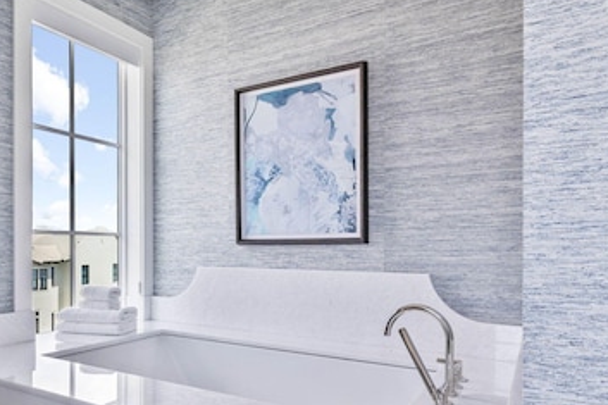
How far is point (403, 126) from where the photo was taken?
244 cm

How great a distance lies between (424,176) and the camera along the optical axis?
7.77 ft

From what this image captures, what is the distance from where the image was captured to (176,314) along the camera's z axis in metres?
2.91

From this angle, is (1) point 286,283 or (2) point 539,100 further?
(1) point 286,283

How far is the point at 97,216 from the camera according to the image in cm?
286

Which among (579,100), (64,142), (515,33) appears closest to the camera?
(579,100)

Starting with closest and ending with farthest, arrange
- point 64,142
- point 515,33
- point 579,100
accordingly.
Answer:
1. point 579,100
2. point 515,33
3. point 64,142

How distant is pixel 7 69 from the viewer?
2291 millimetres

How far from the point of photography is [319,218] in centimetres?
258

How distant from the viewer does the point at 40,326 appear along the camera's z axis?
250 cm

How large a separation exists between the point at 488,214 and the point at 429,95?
0.59m

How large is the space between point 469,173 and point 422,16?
0.74m

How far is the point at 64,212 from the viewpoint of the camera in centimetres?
263

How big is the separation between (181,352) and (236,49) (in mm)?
1709

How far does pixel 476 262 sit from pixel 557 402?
1.46 meters

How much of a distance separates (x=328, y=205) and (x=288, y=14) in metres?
1.04

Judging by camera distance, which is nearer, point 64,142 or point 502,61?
point 502,61

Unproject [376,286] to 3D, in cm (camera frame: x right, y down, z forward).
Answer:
(33, 40, 240)

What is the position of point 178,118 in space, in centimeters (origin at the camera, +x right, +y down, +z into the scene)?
(-78, -51, 309)

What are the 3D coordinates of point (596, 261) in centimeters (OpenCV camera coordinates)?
(43, 9, 81)

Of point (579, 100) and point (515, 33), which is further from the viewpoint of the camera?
point (515, 33)

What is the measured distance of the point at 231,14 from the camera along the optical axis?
295 cm

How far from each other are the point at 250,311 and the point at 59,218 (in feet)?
3.76
